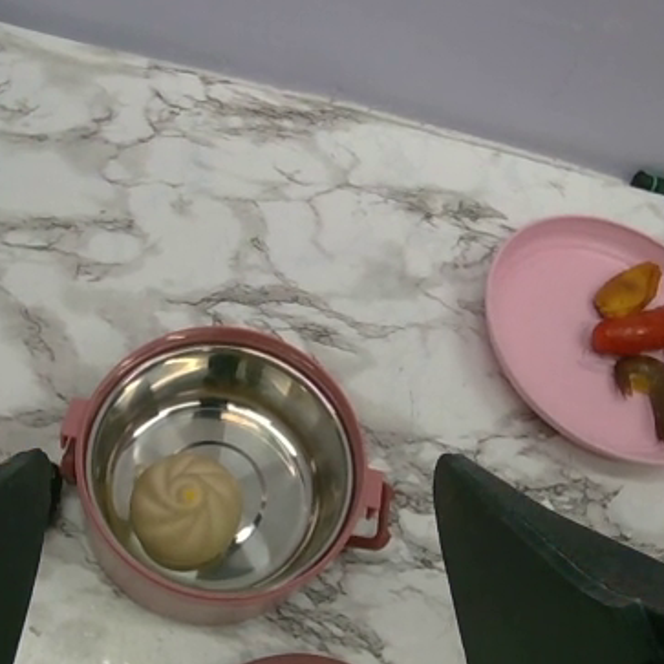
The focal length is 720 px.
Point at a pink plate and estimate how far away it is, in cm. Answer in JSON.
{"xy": [549, 271], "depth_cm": 53.4}
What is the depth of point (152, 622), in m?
0.373
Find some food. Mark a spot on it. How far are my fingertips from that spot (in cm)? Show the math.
Where the fingertips would meet: at (240, 471), depth ≈ 14.9 cm
Food: at (187, 500), depth ≈ 36.4 cm
Forward = object depth - fingertip depth = 36.4 - 14.9 = 21.5 cm
Right of the fingertips ≈ -3.7 cm
Down from the fingertips ≈ 4.2 cm
Distance = √(forward² + right² + down²) = √(21.5² + (-3.7)² + 4.2²) = 22.2 cm
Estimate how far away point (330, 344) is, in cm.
47.4
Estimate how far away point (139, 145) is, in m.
0.524
